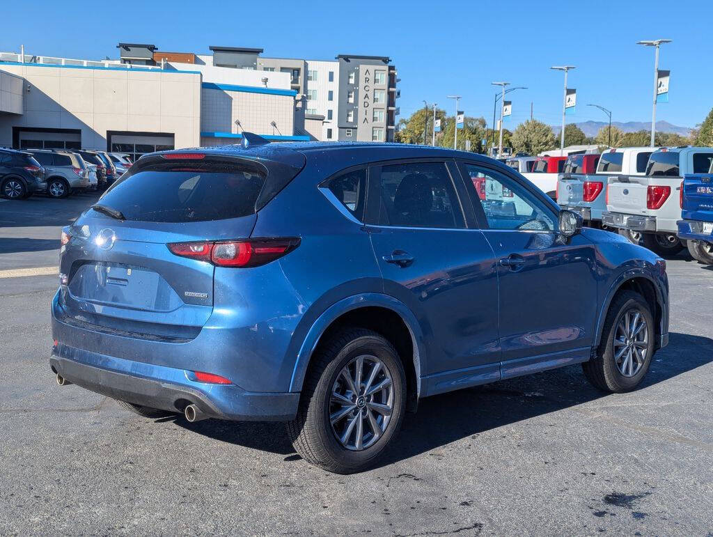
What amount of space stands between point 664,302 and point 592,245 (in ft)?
3.80

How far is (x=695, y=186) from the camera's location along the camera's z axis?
47.2 ft

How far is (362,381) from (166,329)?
1.13 meters

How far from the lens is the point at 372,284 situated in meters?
4.55

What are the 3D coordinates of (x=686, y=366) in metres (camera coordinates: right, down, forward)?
(3.01, 0.89, 7.60)

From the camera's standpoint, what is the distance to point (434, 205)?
5184mm

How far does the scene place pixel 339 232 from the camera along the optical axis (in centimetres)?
453

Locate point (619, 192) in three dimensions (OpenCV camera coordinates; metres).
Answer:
(5.52, -1.59, 17.50)

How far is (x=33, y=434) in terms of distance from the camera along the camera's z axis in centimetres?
511

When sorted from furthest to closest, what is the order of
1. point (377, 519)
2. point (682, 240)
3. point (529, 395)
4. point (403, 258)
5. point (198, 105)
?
point (198, 105) > point (682, 240) > point (529, 395) > point (403, 258) > point (377, 519)

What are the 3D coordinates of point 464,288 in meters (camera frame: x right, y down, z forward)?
(0.65, 0.12, 5.07)

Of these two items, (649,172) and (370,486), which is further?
(649,172)

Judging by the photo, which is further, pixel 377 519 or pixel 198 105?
pixel 198 105

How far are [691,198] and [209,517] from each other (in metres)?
12.6

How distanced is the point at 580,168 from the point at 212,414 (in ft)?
72.1

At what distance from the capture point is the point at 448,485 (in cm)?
452

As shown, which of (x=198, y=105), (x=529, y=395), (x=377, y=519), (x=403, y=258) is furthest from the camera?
(x=198, y=105)

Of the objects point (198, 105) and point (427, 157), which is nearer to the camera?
point (427, 157)

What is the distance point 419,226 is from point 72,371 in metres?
2.16

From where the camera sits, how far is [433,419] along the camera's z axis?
5.77 m

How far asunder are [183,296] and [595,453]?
2.69m

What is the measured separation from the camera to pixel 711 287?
12.9 meters

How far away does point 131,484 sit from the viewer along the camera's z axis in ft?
14.4
